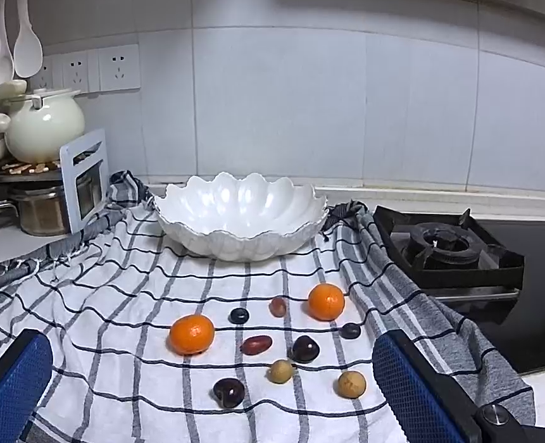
Pixel (92, 287) appears at a camera distance of 48.3 centimetres.
The picture puts pixel (25, 322) at a depth of 39.3 centimetres.
The distance from the camera to pixel (380, 166) comes out to 77.6 centimetres.
The range from the camera to pixel (200, 359) is 37.7 centimetres.
Pixel (152, 350) sits 38.1 centimetres from the camera.
The distance from the camera to pixel (238, 399) is 31.7 centimetres.
In camera coordinates, pixel (521, 385) has a depth of 31.6 centimetres.
